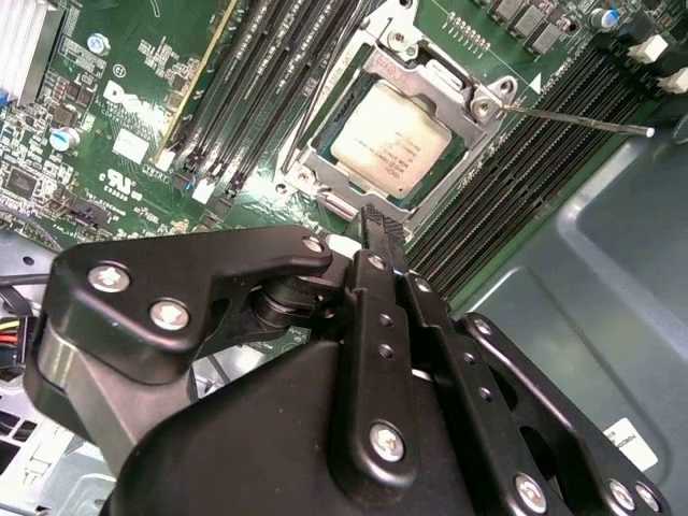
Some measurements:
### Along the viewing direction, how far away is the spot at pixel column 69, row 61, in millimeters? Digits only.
173

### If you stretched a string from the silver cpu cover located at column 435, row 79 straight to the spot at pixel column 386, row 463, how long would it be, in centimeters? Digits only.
15.4

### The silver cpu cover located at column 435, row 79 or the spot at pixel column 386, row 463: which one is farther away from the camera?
silver cpu cover located at column 435, row 79

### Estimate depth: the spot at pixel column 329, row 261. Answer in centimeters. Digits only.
11.7

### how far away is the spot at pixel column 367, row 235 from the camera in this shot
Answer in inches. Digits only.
5.8

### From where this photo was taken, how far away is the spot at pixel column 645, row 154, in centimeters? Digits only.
19.0

